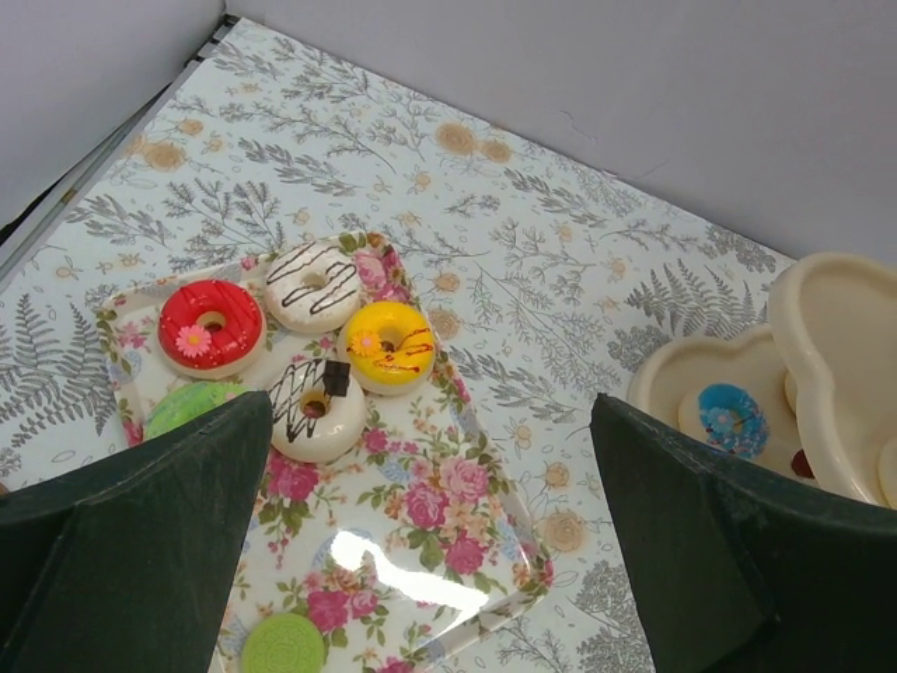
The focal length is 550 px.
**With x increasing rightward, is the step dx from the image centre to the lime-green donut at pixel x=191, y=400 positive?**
no

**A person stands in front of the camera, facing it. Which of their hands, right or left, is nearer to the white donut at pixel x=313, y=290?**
right

